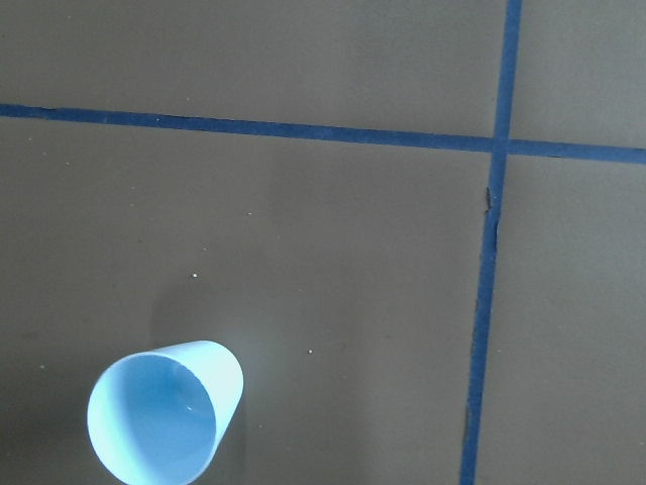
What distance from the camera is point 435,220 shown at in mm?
321

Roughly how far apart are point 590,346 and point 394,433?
144 millimetres

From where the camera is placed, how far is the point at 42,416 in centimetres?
35.4

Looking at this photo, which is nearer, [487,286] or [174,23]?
[487,286]

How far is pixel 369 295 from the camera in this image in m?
0.326

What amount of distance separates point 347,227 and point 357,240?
1.2 centimetres

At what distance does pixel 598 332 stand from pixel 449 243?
0.371ft

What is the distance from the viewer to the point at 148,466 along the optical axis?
0.270m

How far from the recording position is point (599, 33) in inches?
12.17

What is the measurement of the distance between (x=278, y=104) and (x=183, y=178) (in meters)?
0.088

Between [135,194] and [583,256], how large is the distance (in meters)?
0.318

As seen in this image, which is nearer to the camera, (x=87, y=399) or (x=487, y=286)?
(x=487, y=286)

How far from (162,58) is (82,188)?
0.375ft

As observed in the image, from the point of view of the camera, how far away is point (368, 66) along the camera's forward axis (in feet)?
1.072

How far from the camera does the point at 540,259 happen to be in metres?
0.313

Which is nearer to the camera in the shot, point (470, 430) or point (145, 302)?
point (470, 430)

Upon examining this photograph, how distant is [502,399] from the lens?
31.6cm

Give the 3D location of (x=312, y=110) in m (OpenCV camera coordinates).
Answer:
(-0.008, -0.092, 0.331)

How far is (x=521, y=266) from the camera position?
315mm

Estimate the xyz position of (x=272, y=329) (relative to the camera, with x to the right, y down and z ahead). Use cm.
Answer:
(-3.7, 6.4, 33.4)

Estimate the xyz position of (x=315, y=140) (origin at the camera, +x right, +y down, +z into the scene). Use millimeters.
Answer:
(-6, -71, 331)
